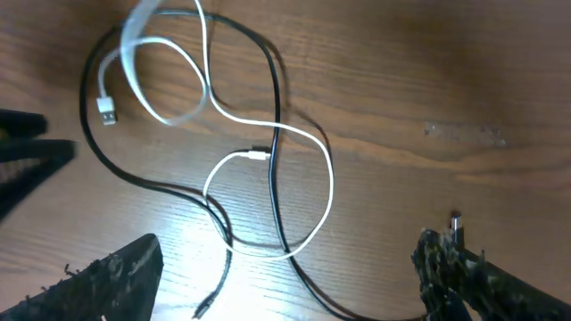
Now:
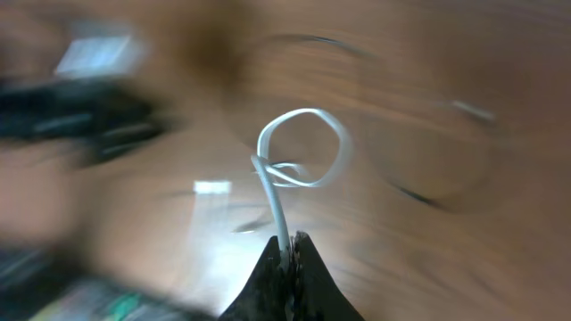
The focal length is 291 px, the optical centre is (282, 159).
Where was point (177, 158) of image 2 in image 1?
[61, 240]
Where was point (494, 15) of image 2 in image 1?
out of view
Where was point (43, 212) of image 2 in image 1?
out of view
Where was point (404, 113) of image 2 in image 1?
[419, 153]
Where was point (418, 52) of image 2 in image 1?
[440, 51]
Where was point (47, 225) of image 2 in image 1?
out of view
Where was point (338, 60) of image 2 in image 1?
[312, 67]
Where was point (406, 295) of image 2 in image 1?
out of view
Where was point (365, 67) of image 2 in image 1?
[356, 79]
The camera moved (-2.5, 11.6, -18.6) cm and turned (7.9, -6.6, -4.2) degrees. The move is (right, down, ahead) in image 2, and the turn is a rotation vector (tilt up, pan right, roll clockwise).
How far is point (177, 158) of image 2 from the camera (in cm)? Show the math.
Match in image 1: (61, 240)
Lens distortion: small
Corrected for the turn = (61, 240) rotated by (-7.9, 6.6, 4.2) degrees = (95, 262)
Shift in y = 262 - 158 = 104 px
Pixels from centre = 262 - 159 = 103 px
Depth = (focal length * move down - pixels from centre * move ahead) / shift = (291 * 11.6 - 103 * (-18.6)) / 104 = (3375.6 - (-1915.8)) / 104 = 5291.4 / 104 = 50.9 cm
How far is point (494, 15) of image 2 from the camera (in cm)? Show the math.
Match in image 1: out of view, so can't triangulate
Depth by eye ≈ 44.3 cm
